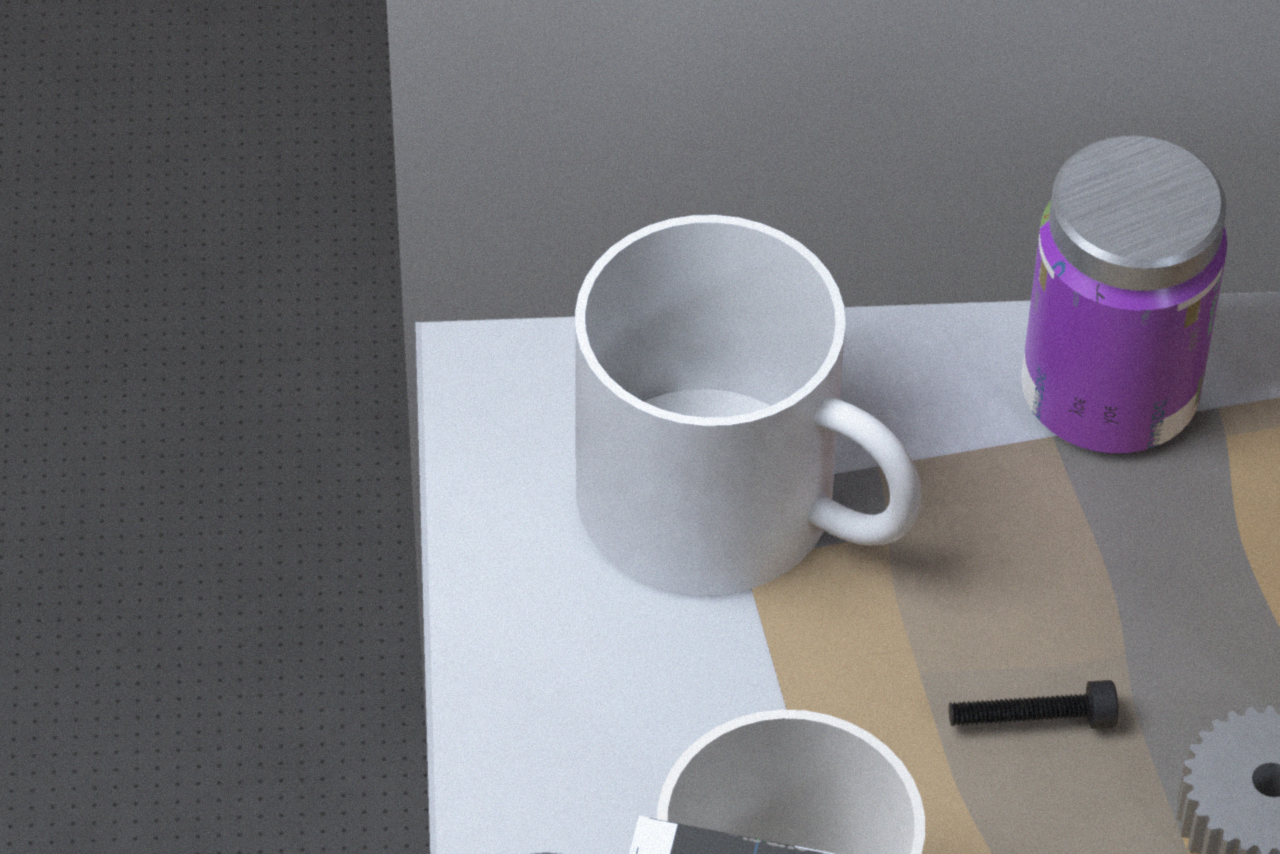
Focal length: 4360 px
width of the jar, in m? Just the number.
0.06
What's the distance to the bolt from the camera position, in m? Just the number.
1.38
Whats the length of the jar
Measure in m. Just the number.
0.11
